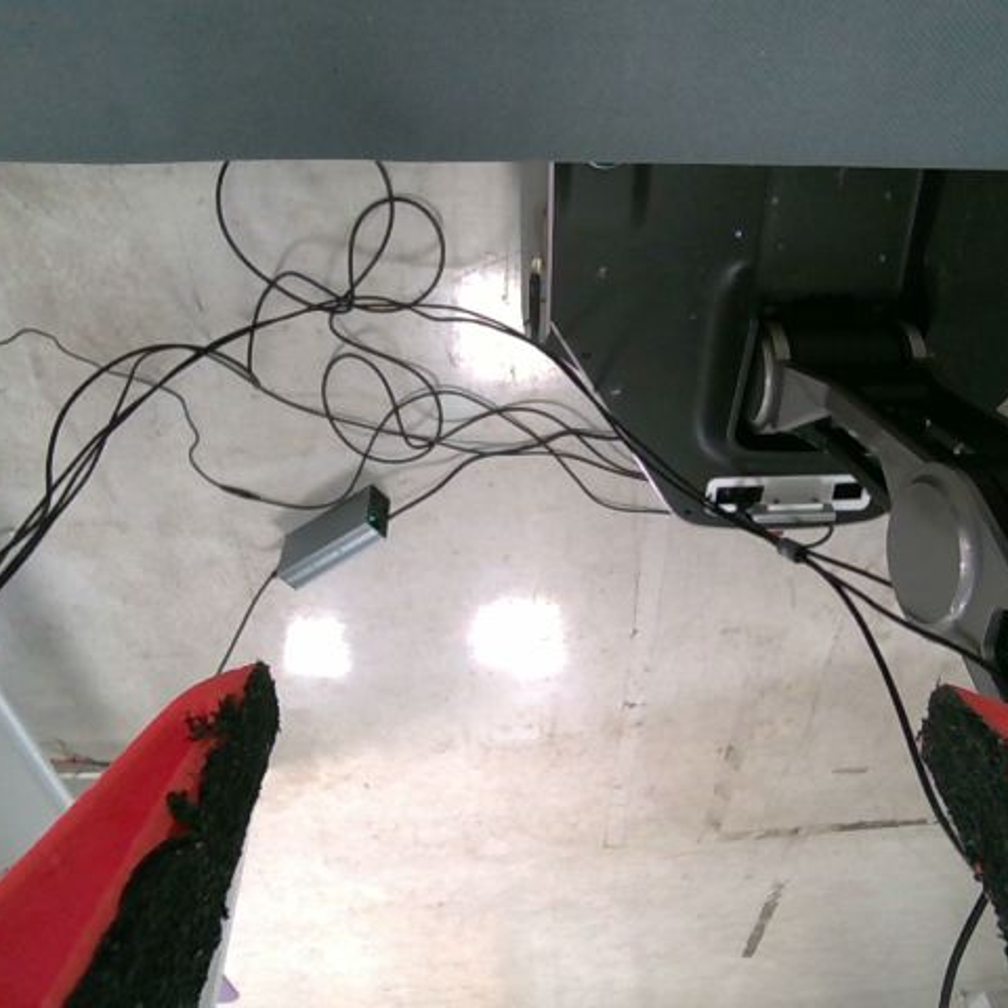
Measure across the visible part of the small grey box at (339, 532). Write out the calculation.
True size ≈ 21.8 cm
Endpoints: (278, 569), (387, 504)
Size in pixels = √((387 − 278)² + (569 − 504)²) = 127 px
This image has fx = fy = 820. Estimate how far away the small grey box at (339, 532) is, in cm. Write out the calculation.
Depth = focal length × true size / size in pixels = 820 × 21.8 / 127 = 140.8 cm
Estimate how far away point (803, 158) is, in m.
0.204
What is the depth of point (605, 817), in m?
2.281
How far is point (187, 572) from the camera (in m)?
1.550
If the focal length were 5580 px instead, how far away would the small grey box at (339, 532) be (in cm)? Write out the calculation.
Depth = focal length × true size / size in pixels = 5580 × 21.8 / 127 = 957.8 cm
